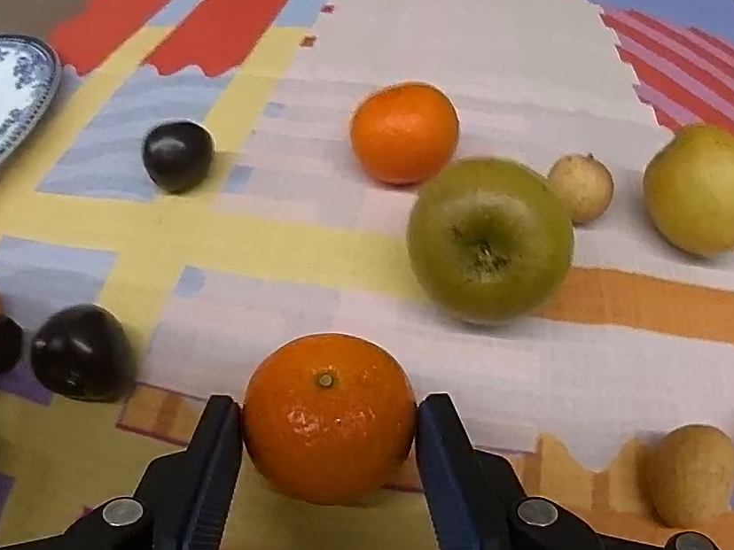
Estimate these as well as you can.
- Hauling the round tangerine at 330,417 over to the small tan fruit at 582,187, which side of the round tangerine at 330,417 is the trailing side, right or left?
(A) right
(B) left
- (B) left
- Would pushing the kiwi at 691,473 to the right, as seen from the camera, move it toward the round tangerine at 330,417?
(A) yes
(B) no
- (B) no
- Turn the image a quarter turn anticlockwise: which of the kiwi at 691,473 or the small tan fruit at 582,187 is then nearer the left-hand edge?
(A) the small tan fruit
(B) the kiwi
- (A) the small tan fruit
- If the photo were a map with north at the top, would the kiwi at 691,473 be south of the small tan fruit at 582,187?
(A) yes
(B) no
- (A) yes
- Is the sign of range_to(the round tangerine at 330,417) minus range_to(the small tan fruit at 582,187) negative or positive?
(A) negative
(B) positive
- (A) negative
